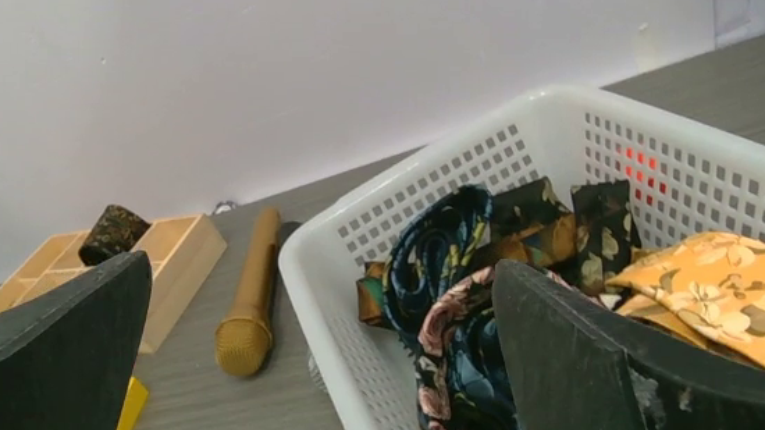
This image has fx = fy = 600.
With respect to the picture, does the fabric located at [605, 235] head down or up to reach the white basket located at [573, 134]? up
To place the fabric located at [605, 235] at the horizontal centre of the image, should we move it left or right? left
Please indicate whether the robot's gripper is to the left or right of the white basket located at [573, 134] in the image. left
